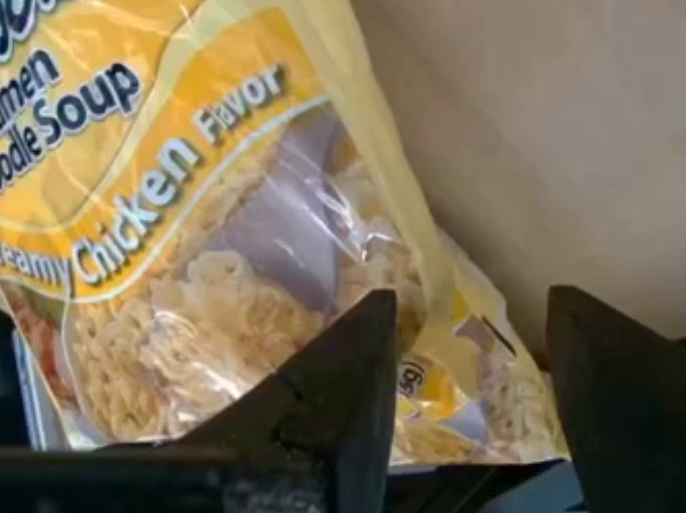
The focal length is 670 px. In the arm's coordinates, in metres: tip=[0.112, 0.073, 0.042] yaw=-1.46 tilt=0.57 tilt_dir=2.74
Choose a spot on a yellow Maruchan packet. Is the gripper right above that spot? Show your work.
Yellow Maruchan packet: pixel (143, 104)
Spot straight below the gripper: (529, 109)
Gap right in the picture ≈ -0.066 m
Gap up in the picture ≈ 0.014 m
Picture right, in the arm's axes = (cos(yaw), sin(yaw)) = (cos(-1.46), sin(-1.46)) = (0.111, -0.994)
Picture up, in the arm's axes = (-sin(yaw), cos(yaw)) = (0.994, 0.111)
Move = gap right · picture right + gap up · picture up = -0.066 · (0.111, -0.994) + 0.014 · (0.994, 0.111) = (0.007, 0.067) m
Target = tip + move = (0.112, 0.073) + (0.007, 0.067) = (0.119, 0.140) m
Length of the move = √(0.007² + 0.067²) = 0.067 m
Lined up (within 0.02 m)? 0.067 ≥ 0.02, so no
